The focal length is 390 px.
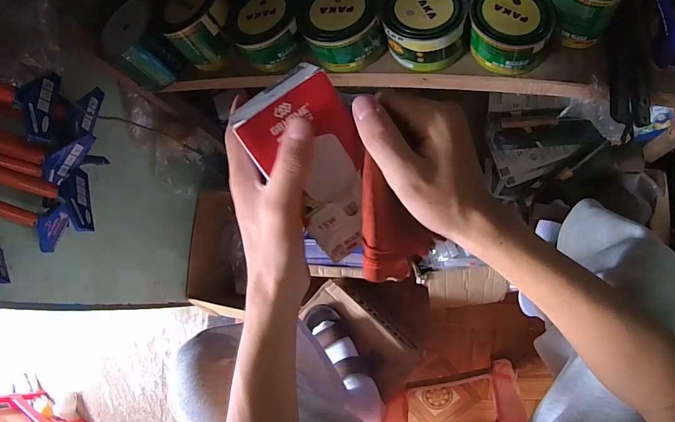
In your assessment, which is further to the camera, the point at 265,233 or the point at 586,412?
the point at 586,412

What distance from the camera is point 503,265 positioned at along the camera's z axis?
0.25 metres

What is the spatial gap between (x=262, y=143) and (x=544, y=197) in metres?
0.61

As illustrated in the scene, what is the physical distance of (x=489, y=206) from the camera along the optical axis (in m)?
0.25

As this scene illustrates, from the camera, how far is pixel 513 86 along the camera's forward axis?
44.4 cm

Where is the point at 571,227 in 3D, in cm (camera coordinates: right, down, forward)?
(34.4, 2.9, 49.7)

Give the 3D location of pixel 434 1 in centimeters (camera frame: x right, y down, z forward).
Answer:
(10.8, -24.4, 39.3)

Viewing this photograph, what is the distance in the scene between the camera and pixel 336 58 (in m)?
0.45

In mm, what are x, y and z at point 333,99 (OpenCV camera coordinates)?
(-4, -72, 246)

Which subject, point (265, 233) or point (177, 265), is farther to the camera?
point (177, 265)

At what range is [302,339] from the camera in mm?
565

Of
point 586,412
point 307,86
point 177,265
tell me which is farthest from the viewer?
point 177,265

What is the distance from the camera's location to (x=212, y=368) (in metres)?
0.33

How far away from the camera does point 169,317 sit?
1174mm

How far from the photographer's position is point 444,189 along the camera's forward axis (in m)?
0.24

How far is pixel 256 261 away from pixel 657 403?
12.97 inches

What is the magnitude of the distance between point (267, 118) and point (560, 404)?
40.3cm

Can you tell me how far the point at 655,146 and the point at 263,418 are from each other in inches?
31.60

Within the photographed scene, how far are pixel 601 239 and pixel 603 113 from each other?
168 millimetres

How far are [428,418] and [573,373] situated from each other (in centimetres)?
69.8

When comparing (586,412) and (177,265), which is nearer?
(586,412)

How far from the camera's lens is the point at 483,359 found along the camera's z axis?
87.9 cm

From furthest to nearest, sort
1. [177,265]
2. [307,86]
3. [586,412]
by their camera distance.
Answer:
[177,265] → [586,412] → [307,86]
